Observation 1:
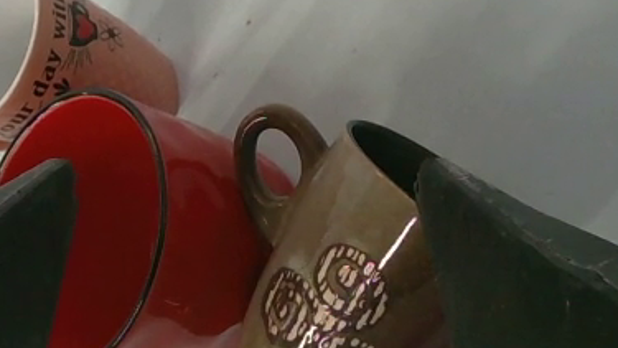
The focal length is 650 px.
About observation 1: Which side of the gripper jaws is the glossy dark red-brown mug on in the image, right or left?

Left

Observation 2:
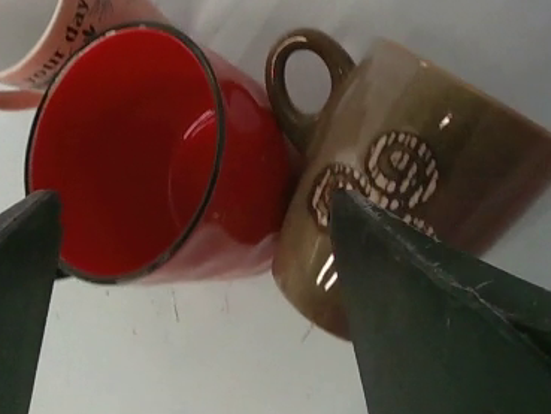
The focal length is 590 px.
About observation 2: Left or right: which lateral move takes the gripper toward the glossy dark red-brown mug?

Left

